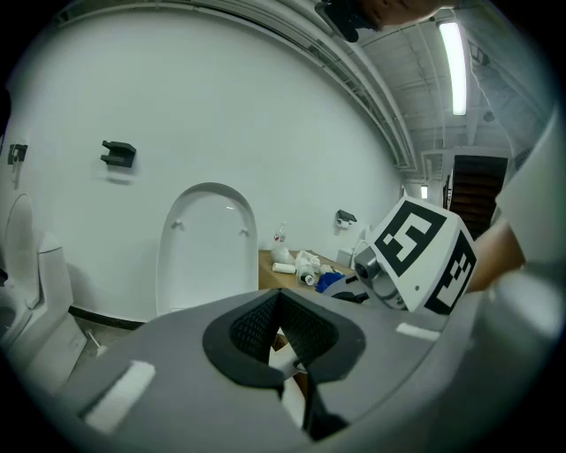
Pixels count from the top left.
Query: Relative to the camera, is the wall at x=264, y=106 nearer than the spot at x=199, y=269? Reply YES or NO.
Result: NO
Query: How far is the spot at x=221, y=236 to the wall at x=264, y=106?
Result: 0.901 m
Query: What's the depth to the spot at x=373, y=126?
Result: 1.564 m
